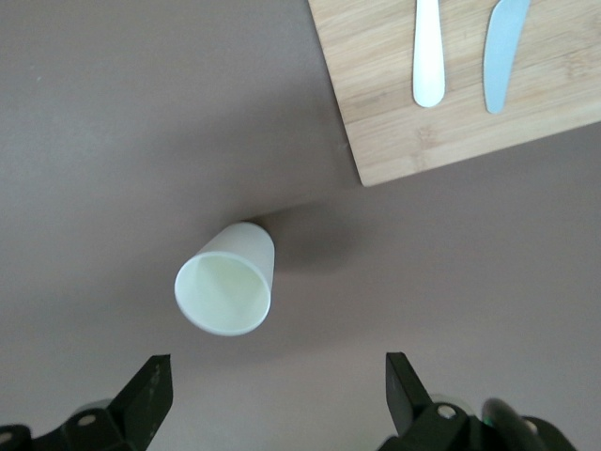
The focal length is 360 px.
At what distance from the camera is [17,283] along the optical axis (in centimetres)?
39.6

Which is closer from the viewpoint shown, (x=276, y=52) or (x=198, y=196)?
(x=276, y=52)

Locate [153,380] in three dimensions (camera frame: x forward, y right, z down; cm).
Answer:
(13.1, -5.4, 5.6)

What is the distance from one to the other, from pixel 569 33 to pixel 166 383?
33.0cm

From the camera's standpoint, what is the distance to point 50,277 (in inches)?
15.30

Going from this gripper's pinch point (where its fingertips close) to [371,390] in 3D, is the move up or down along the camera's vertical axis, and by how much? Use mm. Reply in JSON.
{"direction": "down", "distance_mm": 127}

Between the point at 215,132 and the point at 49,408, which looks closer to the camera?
the point at 215,132

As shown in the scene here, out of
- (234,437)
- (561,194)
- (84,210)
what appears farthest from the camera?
(234,437)

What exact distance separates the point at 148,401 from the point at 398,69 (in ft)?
0.855

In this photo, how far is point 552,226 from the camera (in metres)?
0.318

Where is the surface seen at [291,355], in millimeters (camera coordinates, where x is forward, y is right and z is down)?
(403, -12, 143)

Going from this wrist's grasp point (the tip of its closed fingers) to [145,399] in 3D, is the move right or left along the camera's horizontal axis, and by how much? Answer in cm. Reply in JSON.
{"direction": "left", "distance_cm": 4.3}

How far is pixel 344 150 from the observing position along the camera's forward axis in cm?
30.9

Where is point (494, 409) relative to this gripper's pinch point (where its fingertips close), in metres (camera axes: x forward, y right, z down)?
(-0.056, 0.068, -0.005)

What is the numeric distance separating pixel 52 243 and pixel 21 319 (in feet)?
0.399

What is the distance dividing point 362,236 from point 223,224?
0.132 meters

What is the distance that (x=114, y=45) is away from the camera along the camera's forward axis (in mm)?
291

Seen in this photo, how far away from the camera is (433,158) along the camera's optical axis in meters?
0.292

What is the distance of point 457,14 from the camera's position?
252 mm

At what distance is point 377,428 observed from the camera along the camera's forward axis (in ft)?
1.431

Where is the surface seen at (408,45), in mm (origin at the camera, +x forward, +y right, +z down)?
(263, 77, -132)

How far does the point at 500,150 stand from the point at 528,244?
94 mm

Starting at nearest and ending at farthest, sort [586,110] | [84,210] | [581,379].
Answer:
[586,110] → [84,210] → [581,379]

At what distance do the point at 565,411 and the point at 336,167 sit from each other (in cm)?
37.6

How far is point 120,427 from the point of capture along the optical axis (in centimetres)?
11.0

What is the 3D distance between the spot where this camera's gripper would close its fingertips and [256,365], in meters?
0.270
